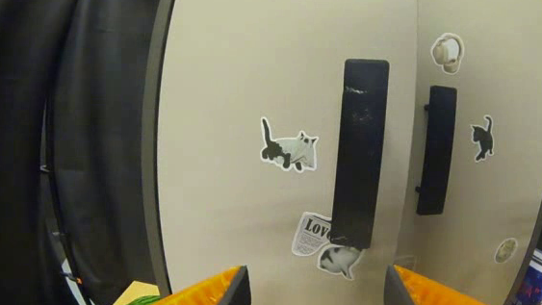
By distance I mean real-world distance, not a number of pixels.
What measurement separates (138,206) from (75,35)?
494 mm

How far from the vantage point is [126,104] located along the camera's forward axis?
65.9cm

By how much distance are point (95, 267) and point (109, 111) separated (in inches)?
17.89

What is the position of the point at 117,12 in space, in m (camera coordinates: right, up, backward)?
(-0.393, 0.376, -0.618)

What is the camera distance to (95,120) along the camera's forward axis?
0.644m

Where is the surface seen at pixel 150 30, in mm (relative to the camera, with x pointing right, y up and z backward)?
(-294, 316, -635)

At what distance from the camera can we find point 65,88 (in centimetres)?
59.1

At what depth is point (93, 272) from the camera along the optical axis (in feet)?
2.173

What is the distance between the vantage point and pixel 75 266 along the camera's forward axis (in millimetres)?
648

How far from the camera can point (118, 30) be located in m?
0.626

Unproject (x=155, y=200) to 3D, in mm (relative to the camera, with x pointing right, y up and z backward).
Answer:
(-109, -51, -271)

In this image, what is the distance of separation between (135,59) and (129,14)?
0.427 feet

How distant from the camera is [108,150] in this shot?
0.665 metres

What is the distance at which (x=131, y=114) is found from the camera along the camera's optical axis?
665 mm

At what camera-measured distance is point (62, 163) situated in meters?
0.604
